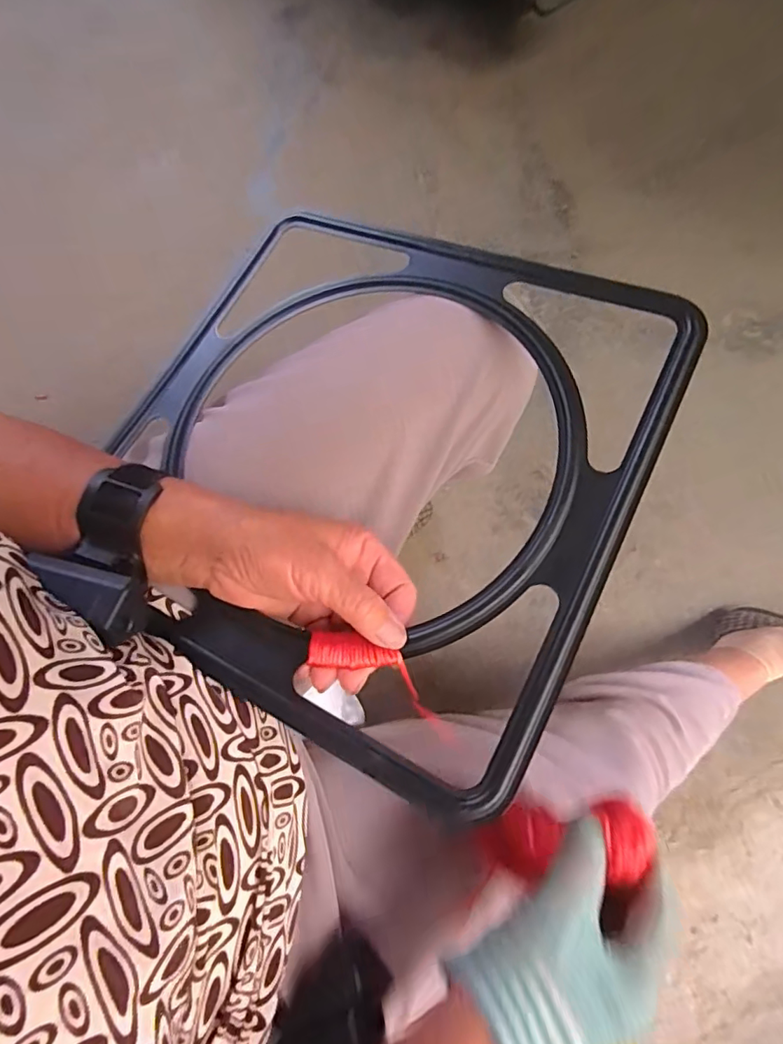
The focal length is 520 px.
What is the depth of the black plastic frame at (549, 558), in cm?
33.3
